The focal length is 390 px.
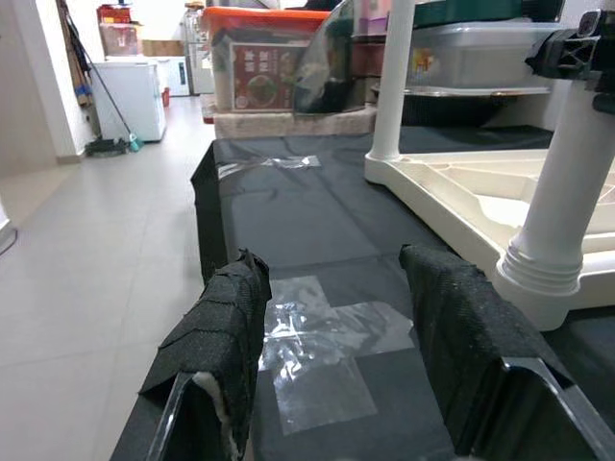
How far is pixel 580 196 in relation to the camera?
0.241 metres

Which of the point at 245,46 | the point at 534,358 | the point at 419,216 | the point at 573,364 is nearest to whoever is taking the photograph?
the point at 534,358

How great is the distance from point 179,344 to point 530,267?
26.3cm

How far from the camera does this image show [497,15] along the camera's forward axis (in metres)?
0.886

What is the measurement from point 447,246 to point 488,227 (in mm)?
52

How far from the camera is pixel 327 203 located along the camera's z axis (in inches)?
19.74

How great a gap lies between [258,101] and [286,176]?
2.196 feet

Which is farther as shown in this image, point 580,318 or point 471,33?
point 471,33

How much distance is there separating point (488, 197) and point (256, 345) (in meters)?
0.473

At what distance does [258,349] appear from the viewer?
0.088m

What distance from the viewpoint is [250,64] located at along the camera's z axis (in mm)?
1131

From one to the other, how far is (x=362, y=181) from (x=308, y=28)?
0.756 meters

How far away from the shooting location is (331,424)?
210mm

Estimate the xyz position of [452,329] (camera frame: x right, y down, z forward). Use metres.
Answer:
(0.026, 0.019, 0.073)

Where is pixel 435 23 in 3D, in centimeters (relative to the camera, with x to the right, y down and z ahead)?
(29.2, -48.7, 91.5)

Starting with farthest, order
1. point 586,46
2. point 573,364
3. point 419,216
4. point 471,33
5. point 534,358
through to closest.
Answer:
1. point 471,33
2. point 419,216
3. point 573,364
4. point 586,46
5. point 534,358

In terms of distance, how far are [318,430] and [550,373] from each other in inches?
6.83

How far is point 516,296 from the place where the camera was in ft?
0.905

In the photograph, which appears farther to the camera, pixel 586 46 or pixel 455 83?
pixel 455 83

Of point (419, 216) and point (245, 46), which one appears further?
point (245, 46)

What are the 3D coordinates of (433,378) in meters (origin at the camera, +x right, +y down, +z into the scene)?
(0.025, 0.031, 0.081)

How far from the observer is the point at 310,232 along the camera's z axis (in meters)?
0.423

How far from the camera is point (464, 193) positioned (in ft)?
1.310
